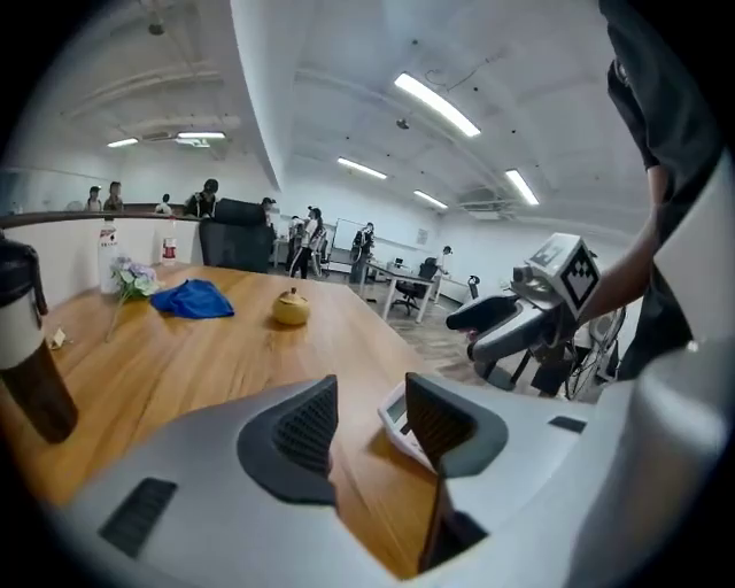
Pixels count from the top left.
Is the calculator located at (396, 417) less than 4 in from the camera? nope
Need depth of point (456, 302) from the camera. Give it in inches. 193.9 in
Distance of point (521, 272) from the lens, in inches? 7.4 in
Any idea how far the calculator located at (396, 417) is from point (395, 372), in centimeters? 14.7 cm
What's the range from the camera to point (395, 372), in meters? 0.339 m
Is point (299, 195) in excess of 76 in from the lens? yep
